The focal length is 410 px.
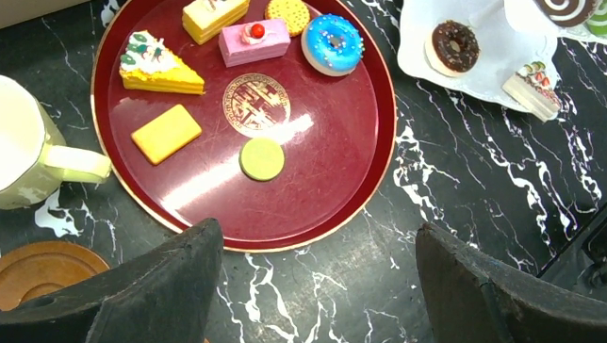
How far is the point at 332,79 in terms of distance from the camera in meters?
0.46

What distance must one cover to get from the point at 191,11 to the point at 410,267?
1.142ft

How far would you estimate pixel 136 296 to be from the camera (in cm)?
8.3

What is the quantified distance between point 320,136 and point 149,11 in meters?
0.21

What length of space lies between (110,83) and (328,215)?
24.5 centimetres

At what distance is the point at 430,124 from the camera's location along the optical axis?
1.615ft

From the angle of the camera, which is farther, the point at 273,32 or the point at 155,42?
the point at 273,32

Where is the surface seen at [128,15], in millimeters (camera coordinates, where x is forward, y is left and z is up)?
(390, 163, 146)

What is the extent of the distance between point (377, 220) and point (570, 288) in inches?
11.55

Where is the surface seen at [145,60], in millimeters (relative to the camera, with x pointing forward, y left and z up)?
(366, 138, 97)

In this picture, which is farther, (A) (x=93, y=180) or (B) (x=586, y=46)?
(B) (x=586, y=46)

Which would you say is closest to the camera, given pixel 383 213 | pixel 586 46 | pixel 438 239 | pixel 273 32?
pixel 438 239

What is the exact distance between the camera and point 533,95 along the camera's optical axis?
50.1 cm

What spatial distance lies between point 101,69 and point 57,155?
4.89 inches

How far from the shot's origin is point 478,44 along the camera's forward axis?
0.49 m

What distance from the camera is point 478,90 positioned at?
1.668 ft

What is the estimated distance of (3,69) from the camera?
0.37m

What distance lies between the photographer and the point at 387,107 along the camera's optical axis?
1.499 feet

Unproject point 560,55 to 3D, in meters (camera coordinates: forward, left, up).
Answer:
(0.583, -0.381, 0.173)

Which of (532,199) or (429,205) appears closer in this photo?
(429,205)

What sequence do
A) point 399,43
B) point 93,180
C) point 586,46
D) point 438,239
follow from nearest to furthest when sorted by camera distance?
point 438,239
point 93,180
point 399,43
point 586,46

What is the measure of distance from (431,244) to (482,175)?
421 mm

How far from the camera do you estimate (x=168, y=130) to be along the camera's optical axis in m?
0.39
